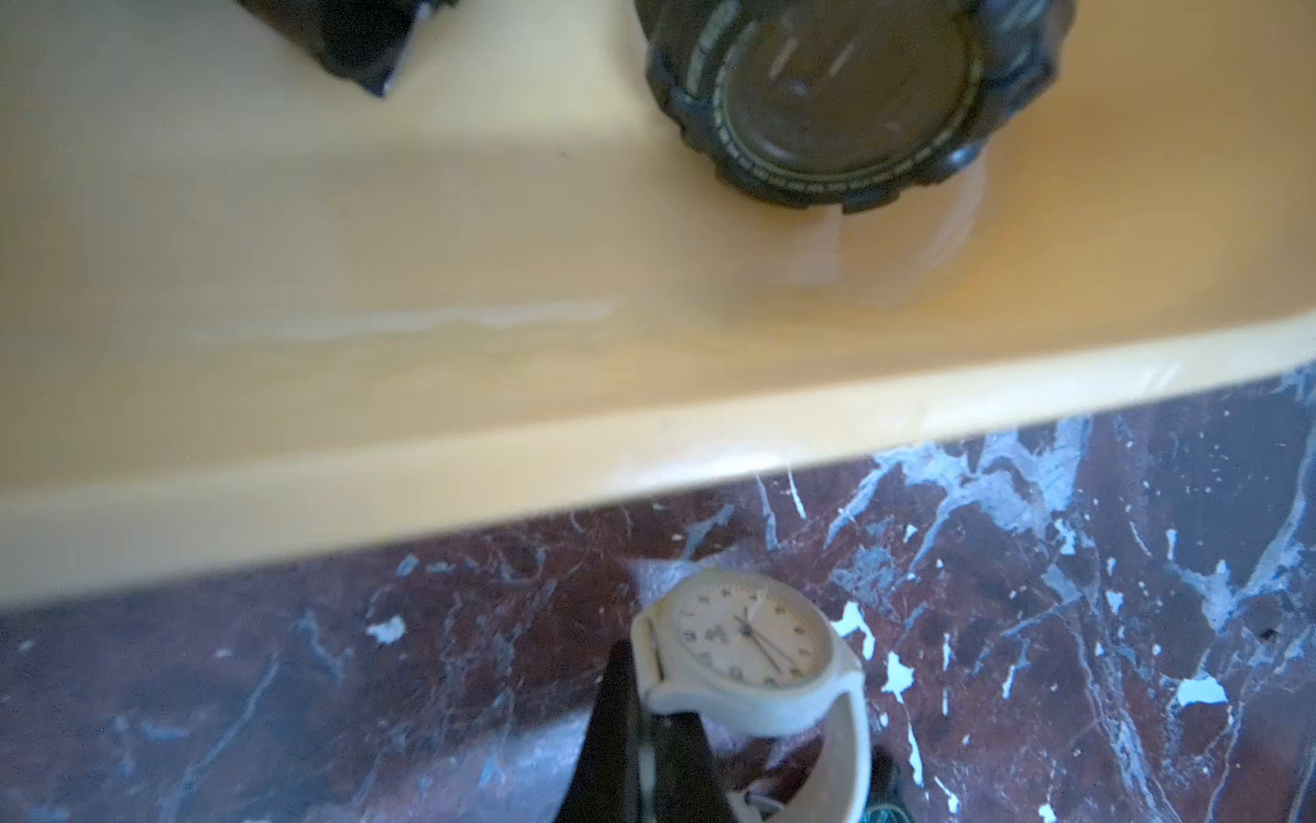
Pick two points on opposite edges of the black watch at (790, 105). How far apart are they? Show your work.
Actual span ~ 5.4 cm
Edge pixels: (660, 105), (1025, 105)
Apparent span = 1025 - 660 = 365 px
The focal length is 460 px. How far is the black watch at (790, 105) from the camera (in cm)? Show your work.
Depth = focal length * actual span / apparent span = 460 * 5.4 / 365 = 6.8 cm
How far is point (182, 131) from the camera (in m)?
0.073
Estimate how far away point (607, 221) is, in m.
0.090
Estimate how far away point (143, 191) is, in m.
0.072
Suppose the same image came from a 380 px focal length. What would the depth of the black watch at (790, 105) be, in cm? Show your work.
Depth = focal length * actual span / apparent span = 380 * 5.4 / 365 = 5.6 cm
